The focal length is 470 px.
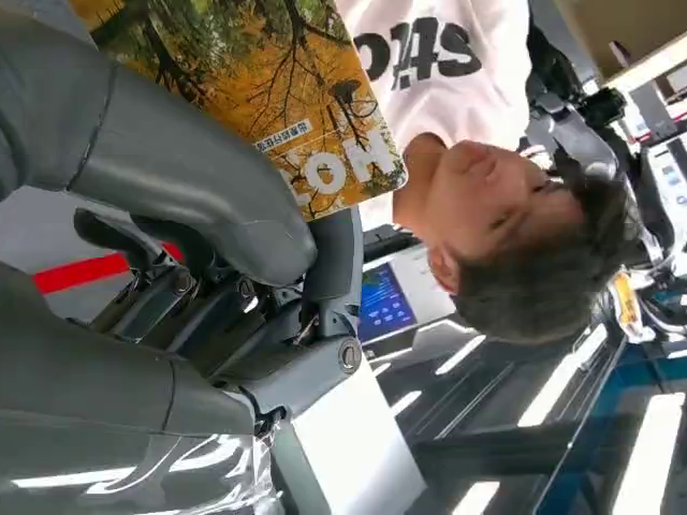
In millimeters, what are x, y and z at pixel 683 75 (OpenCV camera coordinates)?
(2511, -1349, 3556)

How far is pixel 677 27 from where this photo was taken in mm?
1952

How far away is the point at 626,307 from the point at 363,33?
1632 millimetres

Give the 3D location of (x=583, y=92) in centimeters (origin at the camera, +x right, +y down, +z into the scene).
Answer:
(86.5, -59.7, 172.1)

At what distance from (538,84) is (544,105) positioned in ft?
0.42

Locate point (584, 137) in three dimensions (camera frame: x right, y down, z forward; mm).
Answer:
(742, -370, 1470)

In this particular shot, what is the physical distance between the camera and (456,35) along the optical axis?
25.04 inches

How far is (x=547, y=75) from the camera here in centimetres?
159.7

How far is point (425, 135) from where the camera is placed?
611mm

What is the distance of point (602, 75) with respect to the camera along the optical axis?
1.99 metres

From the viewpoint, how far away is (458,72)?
637 millimetres

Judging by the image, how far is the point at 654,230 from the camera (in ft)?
4.95

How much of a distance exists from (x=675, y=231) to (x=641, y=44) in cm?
92.9

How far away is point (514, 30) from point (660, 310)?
56.70 inches

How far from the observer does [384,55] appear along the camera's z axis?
1.801ft

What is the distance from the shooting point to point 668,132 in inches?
168.40
